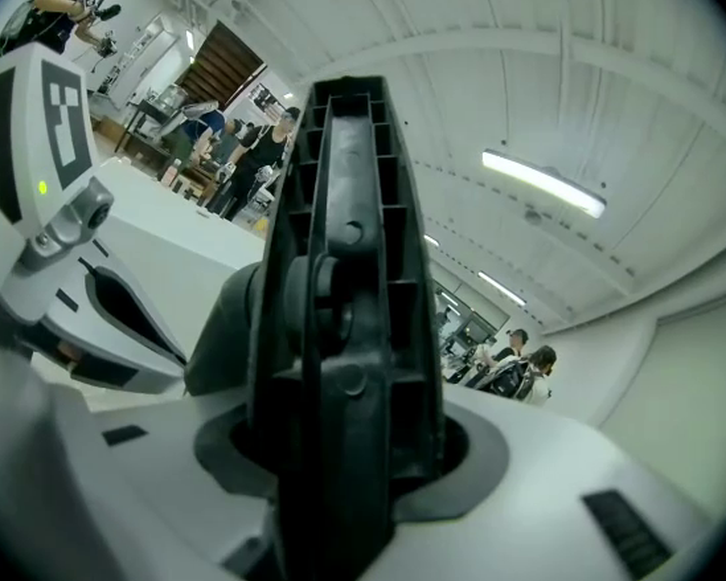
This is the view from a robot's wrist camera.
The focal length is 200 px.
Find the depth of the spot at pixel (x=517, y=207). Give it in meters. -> Approximately 2.033 m.
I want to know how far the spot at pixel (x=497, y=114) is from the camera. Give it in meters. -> 1.236 m.
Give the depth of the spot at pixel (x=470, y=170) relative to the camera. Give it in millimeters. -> Depth: 2237 mm.
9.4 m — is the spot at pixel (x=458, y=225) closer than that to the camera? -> Yes
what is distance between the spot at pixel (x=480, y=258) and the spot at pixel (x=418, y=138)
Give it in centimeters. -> I'd say 307.6 cm.
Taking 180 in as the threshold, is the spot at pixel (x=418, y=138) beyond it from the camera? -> No
